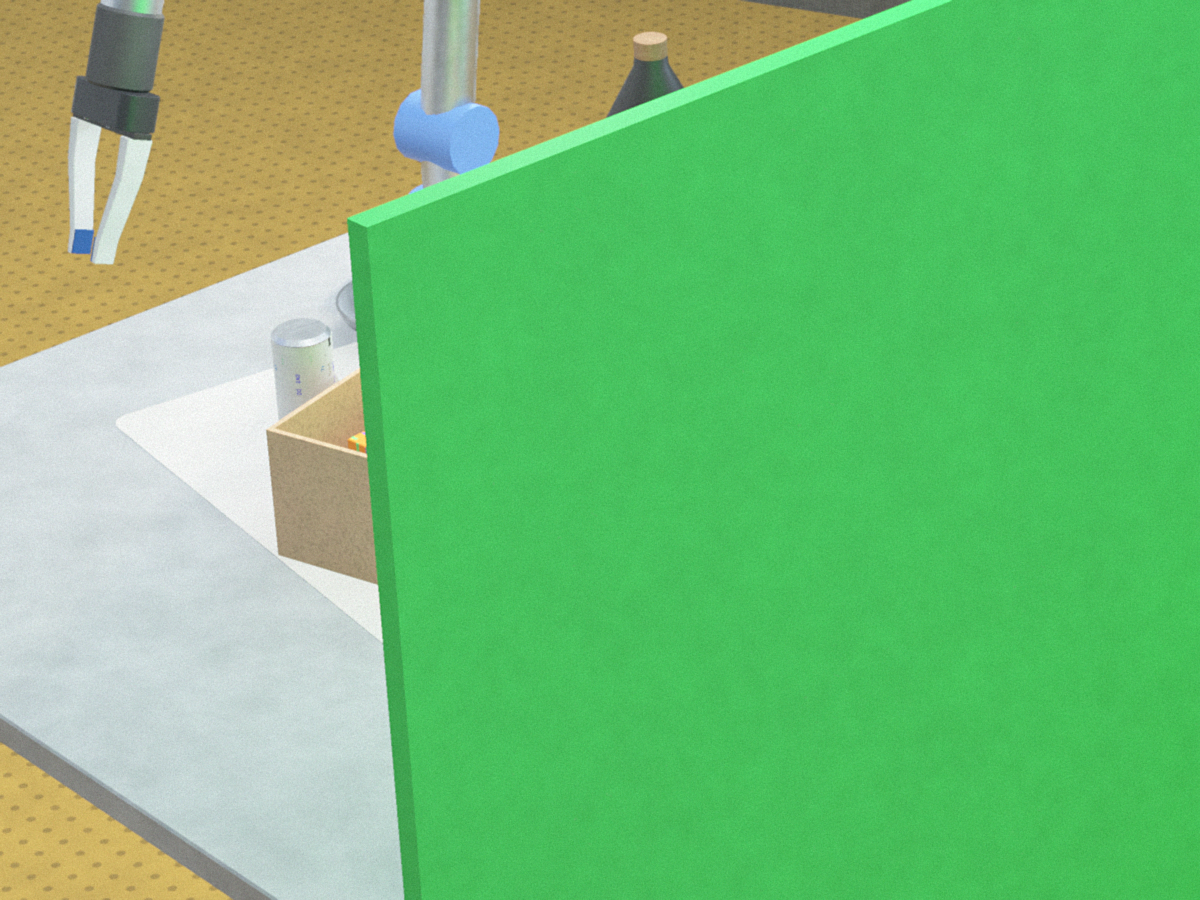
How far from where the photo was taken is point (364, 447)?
3057 mm

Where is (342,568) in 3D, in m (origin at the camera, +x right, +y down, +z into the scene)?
(-0.215, 0.099, 3.052)

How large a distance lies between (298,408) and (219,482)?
17.8cm

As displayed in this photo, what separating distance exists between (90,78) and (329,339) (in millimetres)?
334

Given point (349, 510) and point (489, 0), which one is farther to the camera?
point (489, 0)

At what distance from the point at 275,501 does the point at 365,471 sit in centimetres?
11.3

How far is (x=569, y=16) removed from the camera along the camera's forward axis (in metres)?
6.28

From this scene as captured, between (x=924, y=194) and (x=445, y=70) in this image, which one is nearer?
(x=924, y=194)

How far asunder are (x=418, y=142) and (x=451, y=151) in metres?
0.04

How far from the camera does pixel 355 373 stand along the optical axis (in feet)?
10.23

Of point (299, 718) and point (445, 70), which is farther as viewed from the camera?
point (445, 70)

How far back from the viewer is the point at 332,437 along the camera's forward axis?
3110 millimetres

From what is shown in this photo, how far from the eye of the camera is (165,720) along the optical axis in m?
2.86

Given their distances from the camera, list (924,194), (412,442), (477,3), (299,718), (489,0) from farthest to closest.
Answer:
(489,0) → (477,3) → (299,718) → (924,194) → (412,442)

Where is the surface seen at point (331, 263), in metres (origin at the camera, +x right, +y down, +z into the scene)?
(-0.266, -0.185, 3.613)

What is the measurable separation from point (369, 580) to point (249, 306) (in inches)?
22.49

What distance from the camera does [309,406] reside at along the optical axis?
120.90 inches

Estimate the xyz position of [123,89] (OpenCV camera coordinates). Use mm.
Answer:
(-424, -321, 3248)

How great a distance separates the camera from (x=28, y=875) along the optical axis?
13.188 ft

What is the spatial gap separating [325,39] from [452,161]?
8.849ft

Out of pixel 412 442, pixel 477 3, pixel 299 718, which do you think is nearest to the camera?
pixel 412 442

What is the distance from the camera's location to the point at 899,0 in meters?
6.16

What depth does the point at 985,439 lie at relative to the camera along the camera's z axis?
2711 millimetres
